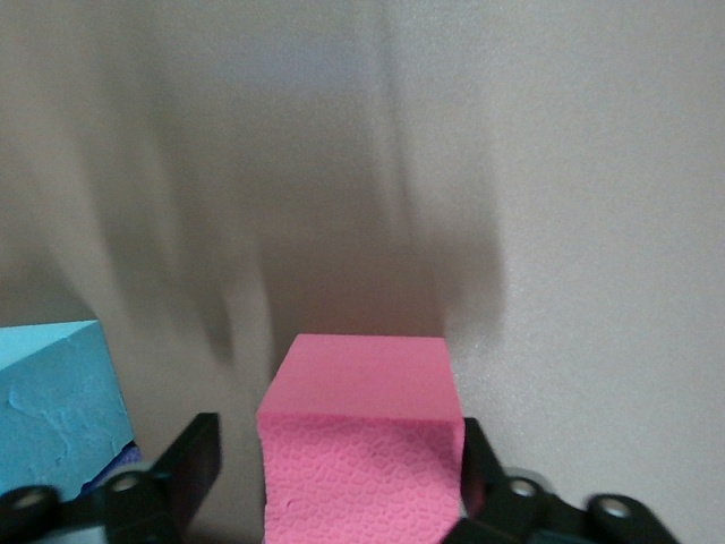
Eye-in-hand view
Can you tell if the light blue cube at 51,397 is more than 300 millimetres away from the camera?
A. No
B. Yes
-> A. No
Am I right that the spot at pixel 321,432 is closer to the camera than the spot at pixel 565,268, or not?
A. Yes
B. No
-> A. Yes
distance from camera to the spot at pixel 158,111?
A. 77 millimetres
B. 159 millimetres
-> B. 159 millimetres
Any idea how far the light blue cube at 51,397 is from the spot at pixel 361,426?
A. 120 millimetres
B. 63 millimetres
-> A. 120 millimetres
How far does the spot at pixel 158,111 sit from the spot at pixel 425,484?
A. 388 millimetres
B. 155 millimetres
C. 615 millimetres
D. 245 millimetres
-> B. 155 millimetres
